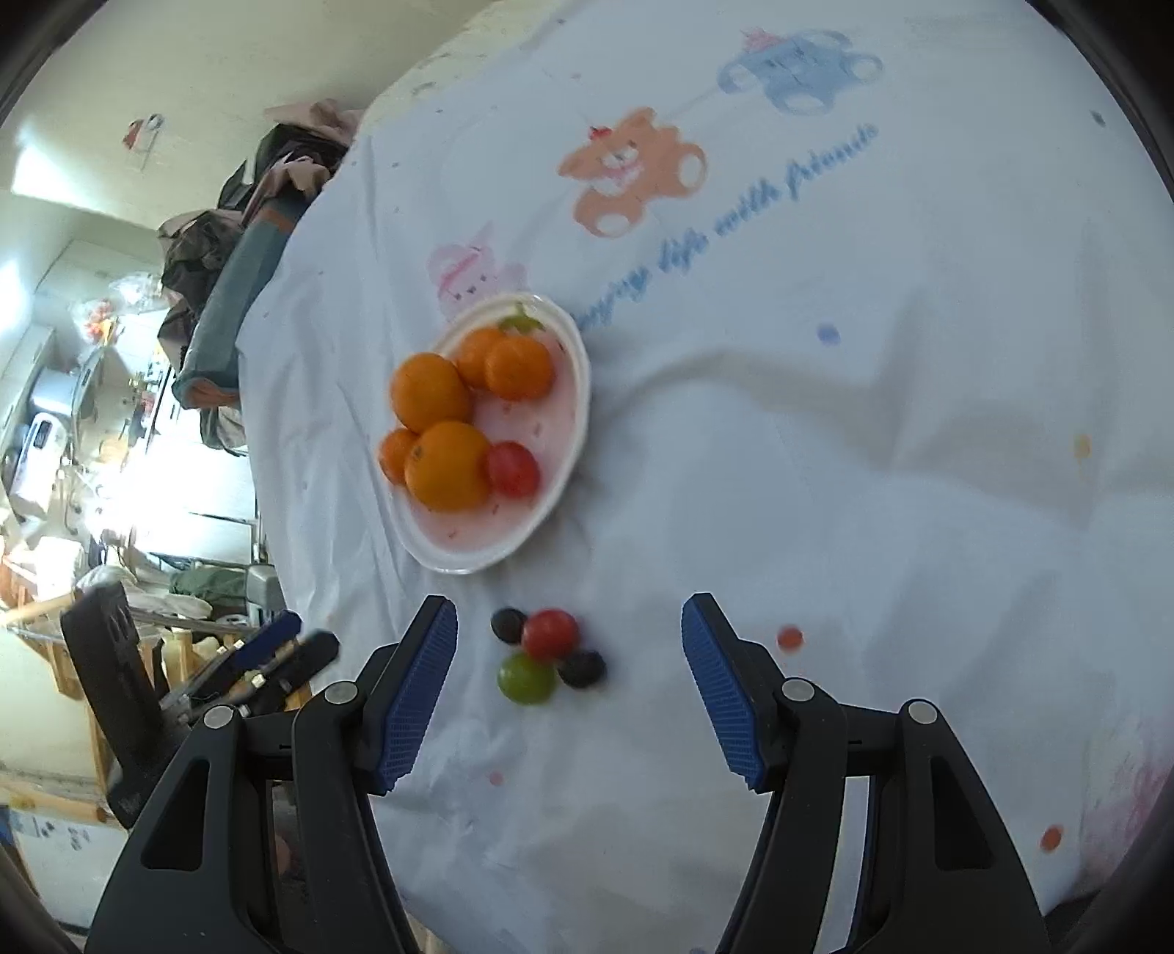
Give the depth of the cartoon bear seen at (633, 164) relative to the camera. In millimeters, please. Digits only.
263
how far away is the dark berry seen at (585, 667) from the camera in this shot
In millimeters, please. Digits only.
214
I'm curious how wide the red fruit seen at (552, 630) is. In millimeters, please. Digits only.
31
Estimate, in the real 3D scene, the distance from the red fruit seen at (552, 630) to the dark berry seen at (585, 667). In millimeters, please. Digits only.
28
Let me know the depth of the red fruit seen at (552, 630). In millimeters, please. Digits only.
230
